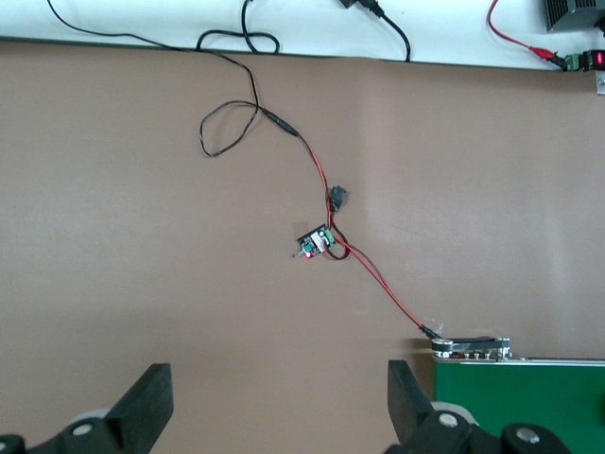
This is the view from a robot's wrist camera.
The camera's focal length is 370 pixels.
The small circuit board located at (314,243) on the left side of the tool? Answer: Nope
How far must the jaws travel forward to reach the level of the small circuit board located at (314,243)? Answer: Roughly 39.4 cm.
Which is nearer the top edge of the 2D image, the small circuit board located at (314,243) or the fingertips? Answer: The small circuit board located at (314,243).
